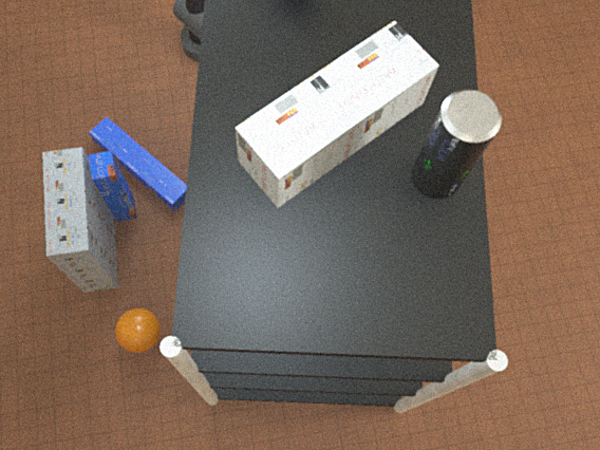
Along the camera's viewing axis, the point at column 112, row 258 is 1.117 m out.
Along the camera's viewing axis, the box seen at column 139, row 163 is 1.188 m out.
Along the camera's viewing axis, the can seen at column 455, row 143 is 0.573 m out.
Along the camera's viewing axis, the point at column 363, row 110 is 0.634 m out.
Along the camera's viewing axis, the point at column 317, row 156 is 0.630 m out.
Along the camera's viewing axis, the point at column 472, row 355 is 0.629 m out.
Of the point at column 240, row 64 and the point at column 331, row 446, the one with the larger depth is the point at column 331, row 446.
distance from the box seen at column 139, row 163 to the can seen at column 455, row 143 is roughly 0.752 m
